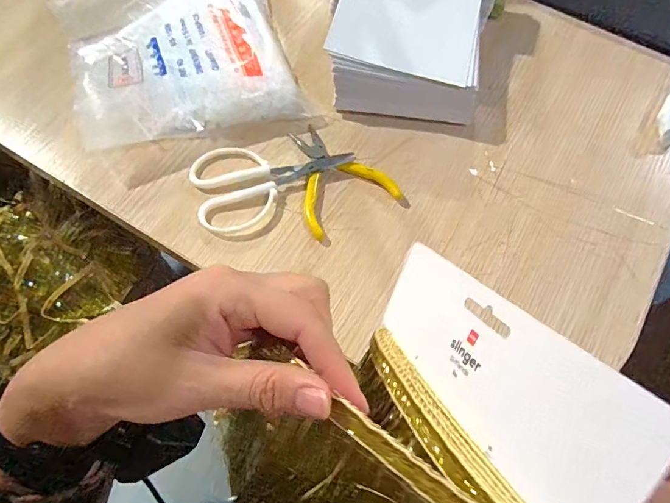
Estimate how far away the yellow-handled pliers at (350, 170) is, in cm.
38.6
